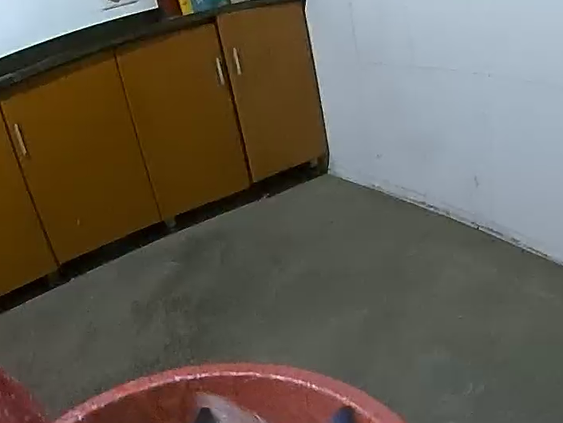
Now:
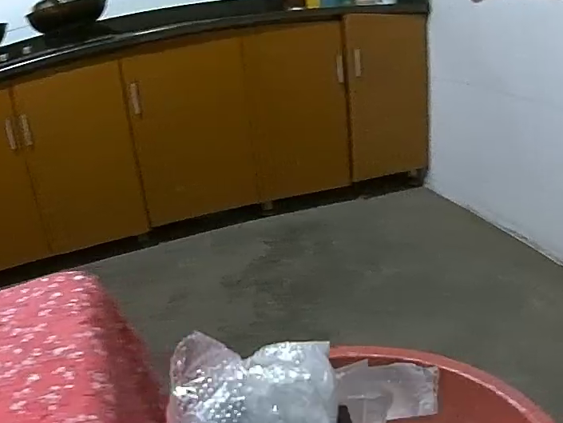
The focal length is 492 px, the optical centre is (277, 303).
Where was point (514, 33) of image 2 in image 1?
[389, 3]
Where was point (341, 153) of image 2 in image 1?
[236, 156]
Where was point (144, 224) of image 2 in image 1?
[52, 263]
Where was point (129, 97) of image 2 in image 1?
[15, 139]
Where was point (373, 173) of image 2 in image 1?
[272, 169]
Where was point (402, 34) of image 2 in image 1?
[279, 25]
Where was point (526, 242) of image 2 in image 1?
[436, 211]
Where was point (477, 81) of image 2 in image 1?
[361, 59]
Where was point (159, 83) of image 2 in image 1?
[41, 119]
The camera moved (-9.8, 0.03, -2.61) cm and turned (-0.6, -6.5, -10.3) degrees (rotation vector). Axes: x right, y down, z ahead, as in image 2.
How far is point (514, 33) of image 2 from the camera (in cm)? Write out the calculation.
Same point in image 1: (389, 3)
Lens distortion: too large to triangulate
Depth: about 122.6 cm
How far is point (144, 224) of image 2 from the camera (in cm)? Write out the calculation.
Same point in image 1: (52, 263)
Lens distortion: too large to triangulate
Depth: about 170.4 cm
